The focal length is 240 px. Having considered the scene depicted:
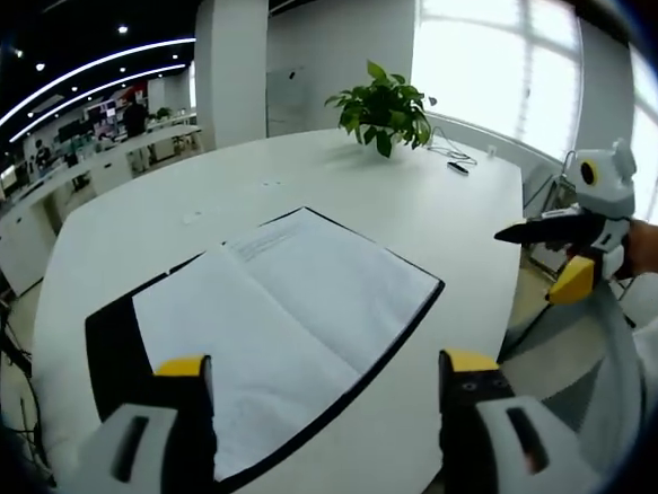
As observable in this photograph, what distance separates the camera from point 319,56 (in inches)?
91.34

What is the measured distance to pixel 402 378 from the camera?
0.214 meters

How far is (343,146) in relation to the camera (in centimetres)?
98.8

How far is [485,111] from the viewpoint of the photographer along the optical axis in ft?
5.173

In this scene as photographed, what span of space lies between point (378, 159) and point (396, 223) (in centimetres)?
47.4

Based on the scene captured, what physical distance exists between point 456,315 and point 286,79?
354.5 centimetres

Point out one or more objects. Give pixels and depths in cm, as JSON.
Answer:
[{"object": "folder", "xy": [290, 316], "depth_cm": 26.5}]

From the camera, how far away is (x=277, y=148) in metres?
0.931

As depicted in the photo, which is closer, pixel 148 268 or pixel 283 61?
pixel 148 268

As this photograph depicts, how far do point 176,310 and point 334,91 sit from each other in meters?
2.974

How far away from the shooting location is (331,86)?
2449 mm

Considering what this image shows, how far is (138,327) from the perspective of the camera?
9.01 inches

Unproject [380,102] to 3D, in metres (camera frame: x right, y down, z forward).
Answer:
(0.187, -0.518, 0.723)

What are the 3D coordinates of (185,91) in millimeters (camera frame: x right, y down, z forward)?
(-3937, -4291, 4622)

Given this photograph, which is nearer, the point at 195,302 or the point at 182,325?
the point at 182,325

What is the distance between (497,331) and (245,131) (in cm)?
302.3

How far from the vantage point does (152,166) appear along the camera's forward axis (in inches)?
129.75

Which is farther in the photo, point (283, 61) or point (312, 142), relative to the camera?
point (283, 61)
